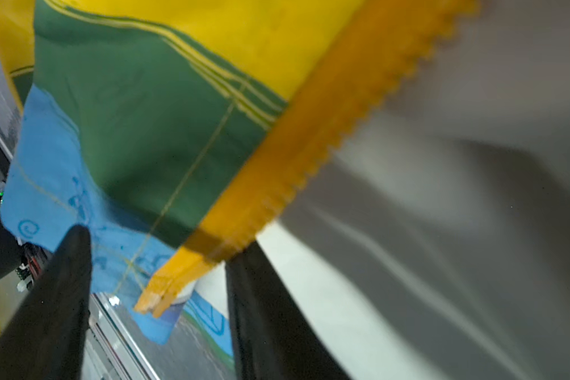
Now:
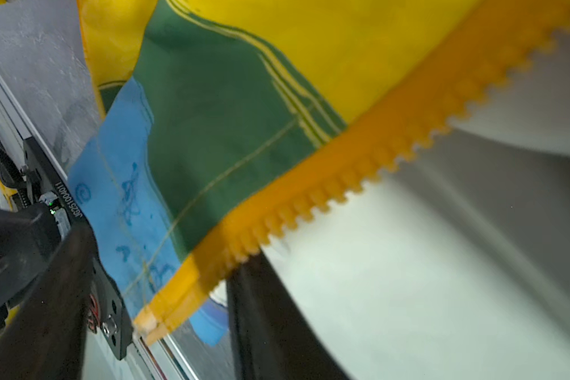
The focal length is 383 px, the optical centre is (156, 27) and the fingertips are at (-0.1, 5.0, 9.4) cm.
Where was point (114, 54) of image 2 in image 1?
[22, 35]
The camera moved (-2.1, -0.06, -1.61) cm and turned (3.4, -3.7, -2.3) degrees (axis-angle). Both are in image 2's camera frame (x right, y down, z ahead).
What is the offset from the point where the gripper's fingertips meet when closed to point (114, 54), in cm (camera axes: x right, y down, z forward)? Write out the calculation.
Same point in image 1: (22, 35)
Lens distortion: small
Without the rotation = (22, 35) rotated by (-3.4, 3.7, 2.3) degrees = (48, 53)
Shift in x = 48 - 114 = -66 px
Pixels from centre = 48 - 156 = -108 px
Depth = (focal length * move right - pixels from centre * move ahead) / shift = (383 * (-2.1) - (-108) * (-1.61)) / (-66) = (-804.3 - 173.88) / (-66) = -978.18 / (-66) = 14.8 cm
Right of the camera = (x - centre x) * depth / focal length = (114 - 156) * 14.8 / 383 = -1.6 cm
Down from the camera = (y - centre y) * depth / focal length = (54 - 27) * 14.8 / 383 = 1.0 cm
From the fingertips = (right, down, depth) - fingertips = (-1.6, 1.0, 14.8) - (-0.1, 5.0, 9.4) = (-1.5, -4.0, 5.4) cm
Between the fingers? no
